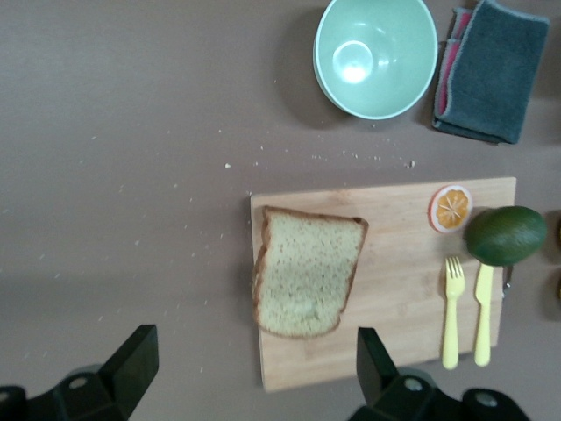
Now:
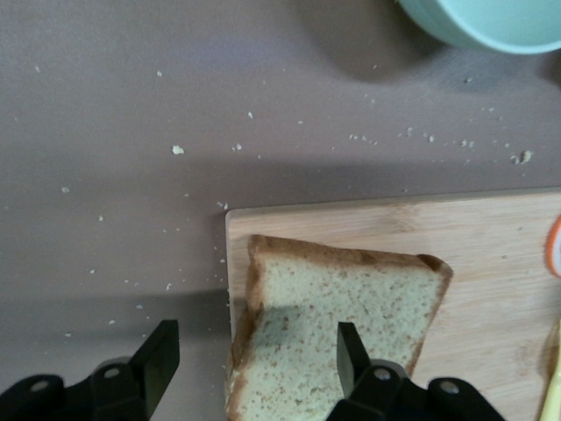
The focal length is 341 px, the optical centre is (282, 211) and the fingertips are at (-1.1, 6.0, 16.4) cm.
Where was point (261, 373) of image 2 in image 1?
[270, 275]
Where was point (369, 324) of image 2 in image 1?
[325, 251]
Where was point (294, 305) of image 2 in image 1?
[285, 239]
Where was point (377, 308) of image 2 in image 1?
[328, 242]
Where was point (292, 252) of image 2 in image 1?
[283, 211]
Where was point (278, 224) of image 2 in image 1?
[276, 200]
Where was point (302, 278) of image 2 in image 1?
[289, 225]
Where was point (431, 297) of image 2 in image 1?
[358, 237]
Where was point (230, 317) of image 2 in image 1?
[253, 253]
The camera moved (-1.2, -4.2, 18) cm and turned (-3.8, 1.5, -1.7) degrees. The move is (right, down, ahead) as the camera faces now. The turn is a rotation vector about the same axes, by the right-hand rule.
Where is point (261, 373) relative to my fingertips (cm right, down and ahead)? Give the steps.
Match in image 1: (270, 275)
Lens distortion: small
Without the rotation = (270, 275) rotated by (3.8, -1.5, 1.7) degrees = (260, 251)
Parallax in y = 251 − 373 = -122 px
Pixels from centre = 251 − 211 = 40 px
Depth = (focal length × move down − pixels from centre × move ahead) ÷ parallax = (341 × (-4.2) − 40 × 18) ÷ (-122) = (-1432.2 − 720) ÷ (-122) = -2152.2 ÷ (-122) = 17.6 cm
Right of the camera = (x − centre x) × depth ÷ focal length = (261 − 282) × 17.6 ÷ 341 = -1.1 cm
Down from the camera = (y − centre y) × depth ÷ focal length = (373 − 211) × 17.6 ÷ 341 = 8.4 cm
From the fingertips = (right, down, depth) − fingertips = (-1.1, 8.4, 17.6) − (-1.1, 6.0, 16.4) = (0.0, 2.4, 1.2) cm
Between the fingers? no
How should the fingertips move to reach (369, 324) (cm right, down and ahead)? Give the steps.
Match in image 1: (325, 251)
Lens distortion: small
Without the rotation = (325, 251) rotated by (3.8, -1.5, 1.7) degrees = (315, 229)
Parallax in y = 229 − 324 = -95 px
Pixels from centre = 229 − 211 = 18 px
Depth = (focal length × move down − pixels from centre × move ahead) ÷ parallax = (341 × (-4.2) − 18 × 18) ÷ (-95) = (-1432.2 − 324) ÷ (-95) = -1756.2 ÷ (-95) = 18.5 cm
Right of the camera = (x − centre x) × depth ÷ focal length = (369 − 282) × 18.5 ÷ 341 = 4.7 cm
Down from the camera = (y − centre y) × depth ÷ focal length = (324 − 211) × 18.5 ÷ 341 = 6.1 cm
From the fingertips = (right, down, depth) − fingertips = (4.7, 6.1, 18.5) − (-1.1, 6.0, 16.4) = (5.8, 0.1, 2.1) cm
Between the fingers? no
